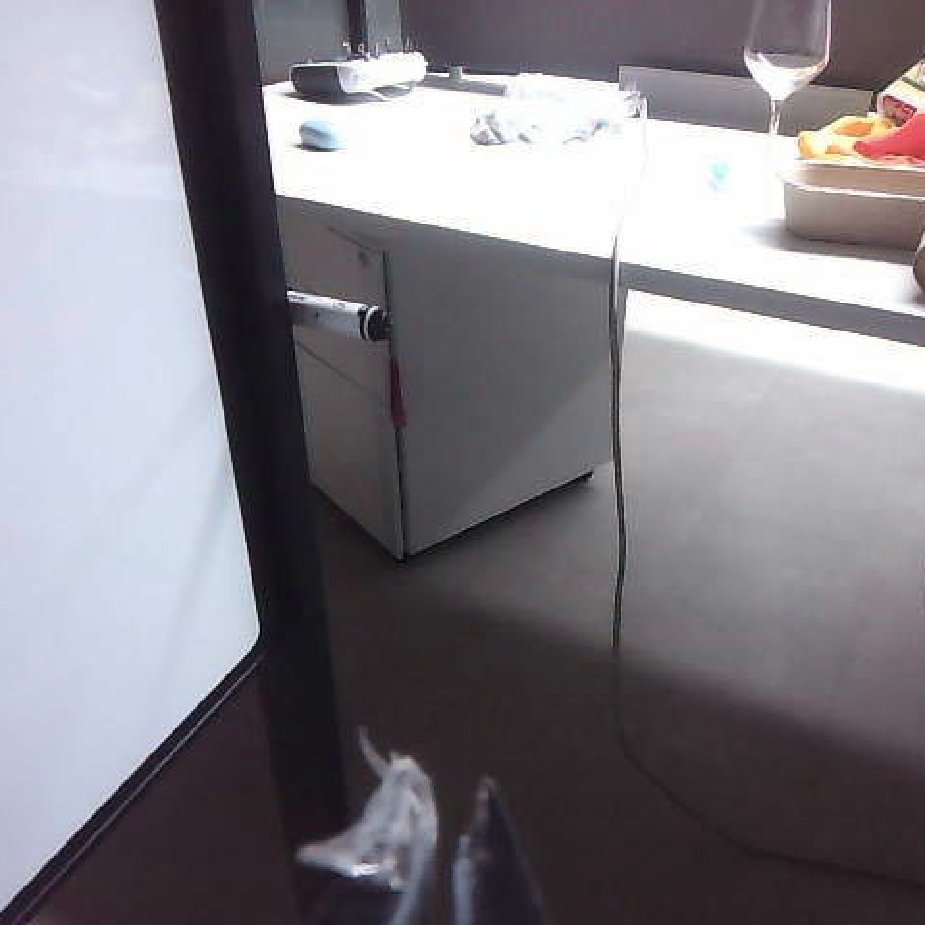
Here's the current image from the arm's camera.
Robot, is the marker pen at 340,315 under 80 cm from your finger tips? Return a boolean.
True
